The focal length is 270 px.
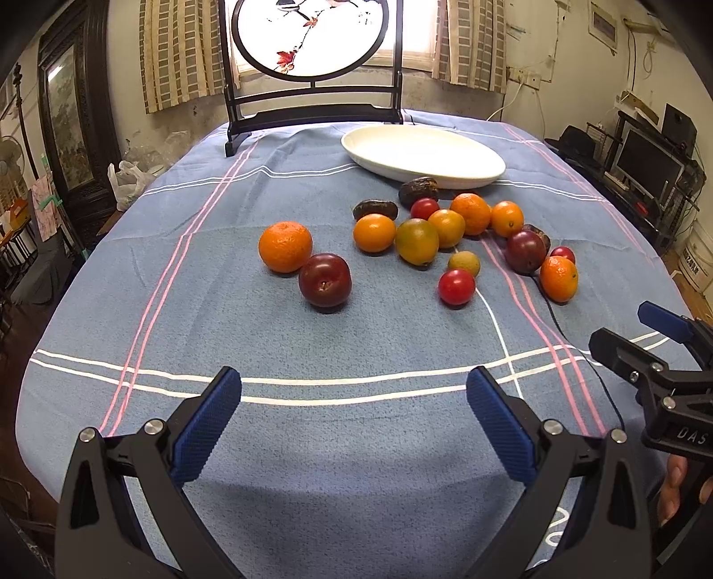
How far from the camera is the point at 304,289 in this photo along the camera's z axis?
0.187 meters

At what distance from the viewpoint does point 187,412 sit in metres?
0.071

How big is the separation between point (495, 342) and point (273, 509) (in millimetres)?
178

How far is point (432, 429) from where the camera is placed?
0.139 metres

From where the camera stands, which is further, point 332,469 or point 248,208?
point 248,208

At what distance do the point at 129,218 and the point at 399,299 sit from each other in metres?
0.401

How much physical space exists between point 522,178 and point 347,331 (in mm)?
422

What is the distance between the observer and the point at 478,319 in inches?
7.53

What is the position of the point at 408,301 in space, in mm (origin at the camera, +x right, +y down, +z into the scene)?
(43, 6, 206)

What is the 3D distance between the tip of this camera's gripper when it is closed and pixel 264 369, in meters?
0.070

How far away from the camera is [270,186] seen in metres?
0.332

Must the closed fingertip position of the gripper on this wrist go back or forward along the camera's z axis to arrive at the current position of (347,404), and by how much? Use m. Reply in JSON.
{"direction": "forward", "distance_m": 0.022}

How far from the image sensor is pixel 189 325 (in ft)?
0.623

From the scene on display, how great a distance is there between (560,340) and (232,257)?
293 mm

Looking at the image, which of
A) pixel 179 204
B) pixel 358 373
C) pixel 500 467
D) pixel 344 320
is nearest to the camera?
pixel 500 467

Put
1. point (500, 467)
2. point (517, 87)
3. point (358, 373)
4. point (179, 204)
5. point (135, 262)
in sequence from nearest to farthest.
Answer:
point (500, 467) → point (358, 373) → point (135, 262) → point (179, 204) → point (517, 87)

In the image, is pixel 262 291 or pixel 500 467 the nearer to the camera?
pixel 500 467

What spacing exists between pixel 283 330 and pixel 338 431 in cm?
8.2

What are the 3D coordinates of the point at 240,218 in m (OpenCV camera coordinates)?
(-0.127, -0.085, 0.283)

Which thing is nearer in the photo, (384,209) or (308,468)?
(308,468)

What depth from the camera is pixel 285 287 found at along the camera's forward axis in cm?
21.6

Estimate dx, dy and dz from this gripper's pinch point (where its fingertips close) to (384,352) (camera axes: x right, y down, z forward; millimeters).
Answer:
(21, 4, 46)

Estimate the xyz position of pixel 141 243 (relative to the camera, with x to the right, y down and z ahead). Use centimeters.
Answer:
(-26.2, -6.2, 26.2)

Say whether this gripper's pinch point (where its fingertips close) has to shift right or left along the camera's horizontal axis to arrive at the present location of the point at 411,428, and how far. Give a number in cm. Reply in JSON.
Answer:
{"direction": "right", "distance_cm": 3.4}

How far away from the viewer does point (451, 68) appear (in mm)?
744

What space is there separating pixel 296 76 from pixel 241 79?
796 millimetres

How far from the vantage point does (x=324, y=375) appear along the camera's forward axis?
16.6 centimetres
